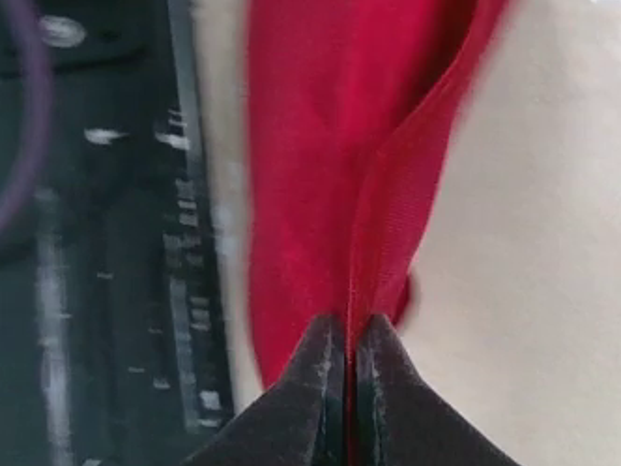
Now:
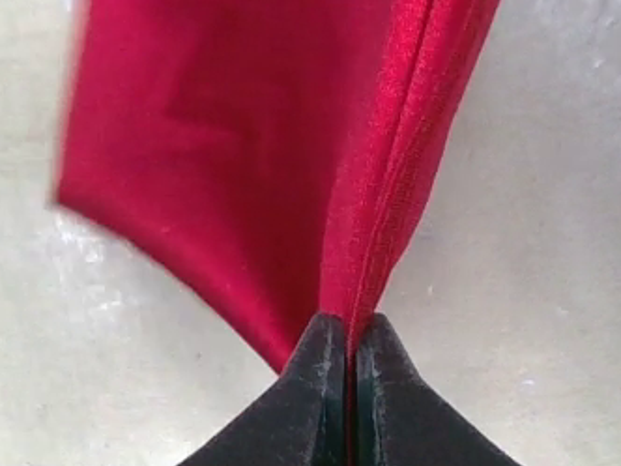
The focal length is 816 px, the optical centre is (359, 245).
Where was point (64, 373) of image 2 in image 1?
[560, 316]
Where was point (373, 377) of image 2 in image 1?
on the gripper
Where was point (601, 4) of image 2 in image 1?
out of view
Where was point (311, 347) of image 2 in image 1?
on the gripper
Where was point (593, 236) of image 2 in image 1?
out of view
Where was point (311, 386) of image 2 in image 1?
on the gripper
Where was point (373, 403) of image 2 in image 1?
on the gripper
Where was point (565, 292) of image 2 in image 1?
out of view
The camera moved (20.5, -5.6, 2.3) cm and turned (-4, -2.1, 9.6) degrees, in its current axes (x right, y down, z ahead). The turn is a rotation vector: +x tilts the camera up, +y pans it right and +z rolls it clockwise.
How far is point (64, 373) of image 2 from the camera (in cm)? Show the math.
Match in image 1: (560, 316)
Lens distortion: small
Without the rotation = (560, 316) rotated by (4, 2.1, -9.6) degrees = (596, 222)
Parallax in x = 596 - 64 = 532 px
Pixels from centre = 596 - 359 = 237 px
Depth = (focal length * move right - pixels from centre * move ahead) / parallax = (816 * 20.5 - 237 * 2.3) / 532 = (16728 - 545.1) / 532 = 16182.9 / 532 = 30.4 cm
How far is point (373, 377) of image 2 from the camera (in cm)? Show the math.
Match in image 1: it moves with the camera, so can't triangulate
Estimated depth ~ 10.8 cm
